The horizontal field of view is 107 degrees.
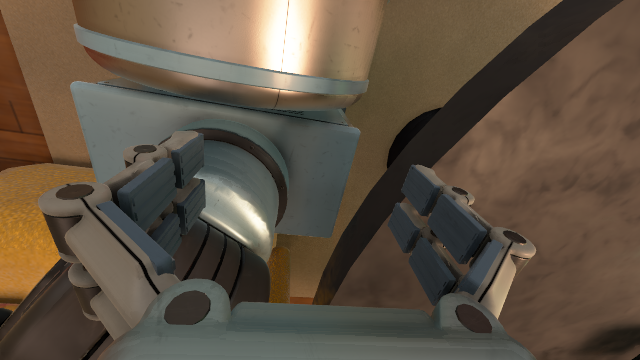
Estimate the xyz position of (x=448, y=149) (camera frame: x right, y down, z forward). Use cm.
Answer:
(9.9, -2.3, 18.4)

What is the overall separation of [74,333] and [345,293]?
20.5 centimetres

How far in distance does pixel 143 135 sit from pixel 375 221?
0.346m

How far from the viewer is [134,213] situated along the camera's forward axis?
0.256 feet

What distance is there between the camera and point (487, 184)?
0.661ft

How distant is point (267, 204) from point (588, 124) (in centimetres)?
29.1

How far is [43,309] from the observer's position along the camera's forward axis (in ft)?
0.415

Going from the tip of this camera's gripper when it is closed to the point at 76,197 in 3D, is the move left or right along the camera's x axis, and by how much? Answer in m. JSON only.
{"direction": "left", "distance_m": 0.059}

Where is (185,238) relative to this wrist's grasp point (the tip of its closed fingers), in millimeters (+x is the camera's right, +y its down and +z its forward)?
(-94, 41, 33)

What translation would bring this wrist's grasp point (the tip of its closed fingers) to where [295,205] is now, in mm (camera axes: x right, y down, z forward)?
(-36, 42, 279)

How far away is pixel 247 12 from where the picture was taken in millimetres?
224

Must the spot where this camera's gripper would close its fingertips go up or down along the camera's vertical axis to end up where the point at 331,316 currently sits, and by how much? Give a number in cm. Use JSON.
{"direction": "down", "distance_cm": 2.7}

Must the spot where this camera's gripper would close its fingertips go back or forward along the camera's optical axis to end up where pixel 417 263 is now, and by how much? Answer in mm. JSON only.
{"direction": "back", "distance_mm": 18}

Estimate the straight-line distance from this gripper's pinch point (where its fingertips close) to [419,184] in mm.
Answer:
65

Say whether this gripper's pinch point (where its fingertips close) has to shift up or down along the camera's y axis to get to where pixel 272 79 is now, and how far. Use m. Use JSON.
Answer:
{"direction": "up", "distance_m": 0.110}

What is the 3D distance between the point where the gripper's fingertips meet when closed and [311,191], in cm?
26.8

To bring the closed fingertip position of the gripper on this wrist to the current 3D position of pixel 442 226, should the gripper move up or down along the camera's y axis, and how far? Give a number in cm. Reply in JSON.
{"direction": "down", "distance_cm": 1.9}

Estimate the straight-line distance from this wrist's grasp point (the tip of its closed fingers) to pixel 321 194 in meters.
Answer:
0.273

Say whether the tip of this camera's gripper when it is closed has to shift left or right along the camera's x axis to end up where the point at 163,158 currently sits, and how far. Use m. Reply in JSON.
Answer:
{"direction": "left", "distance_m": 0.055}

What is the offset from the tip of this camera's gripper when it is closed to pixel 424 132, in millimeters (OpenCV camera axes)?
(103, -47, 71)
